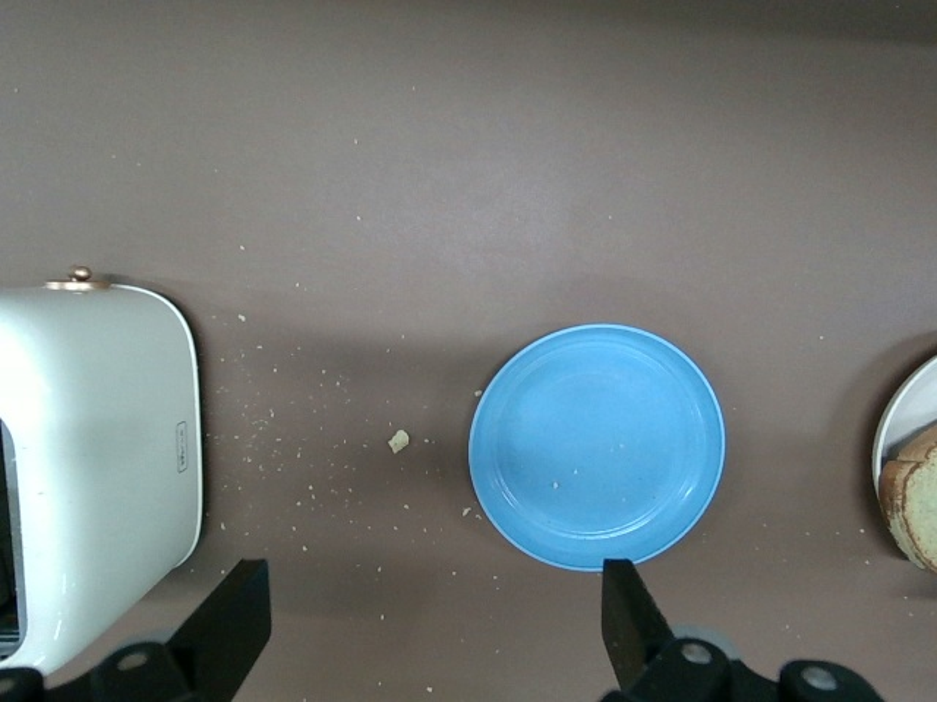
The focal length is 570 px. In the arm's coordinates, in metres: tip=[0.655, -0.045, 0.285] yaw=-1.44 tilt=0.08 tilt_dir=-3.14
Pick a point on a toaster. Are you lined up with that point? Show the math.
Toaster: at (98, 372)
Spot straight below the gripper: (464, 374)
Offset right in the image ≈ -0.208 m
Offset up in the image ≈ 0.030 m
Image right, in the arm's axes = (cos(yaw), sin(yaw)) = (cos(-1.44), sin(-1.44)) = (0.130, -0.991)
Image up, in the arm's axes = (-sin(yaw), cos(yaw)) = (0.991, 0.130)
Move = offset right · image right + offset up · image up = -0.208 · (0.130, -0.991) + 0.030 · (0.991, 0.130) = (0.003, 0.210) m
Goal = tip + move = (0.655, -0.045) + (0.003, 0.210) = (0.658, 0.165) m
Distance to move = √(0.003² + 0.210²) = 0.210 m
Lined up (within 0.02 m)? 0.210 ≥ 0.02, so no
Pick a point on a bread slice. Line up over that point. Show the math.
Bread slice: at (909, 476)
Spot straight below the gripper: (464, 374)
Offset right in the image ≈ 0.336 m
Offset up in the image ≈ -0.077 m
Image right, in the arm's axes = (cos(yaw), sin(yaw)) = (cos(-1.44), sin(-1.44)) = (0.130, -0.991)
Image up, in the arm's axes = (-sin(yaw), cos(yaw)) = (0.991, 0.130)
Move = offset right · image right + offset up · image up = 0.336 · (0.130, -0.991) + (-0.077) · (0.991, 0.130) = (-0.033, -0.343) m
Goal = tip + move = (0.655, -0.045) + (-0.033, -0.343) = (0.622, -0.388) m
Distance to move = √((-0.033)² + (-0.343)²) = 0.345 m
Lined up before moving (within 0.02 m)? 0.345 ≥ 0.02, so no
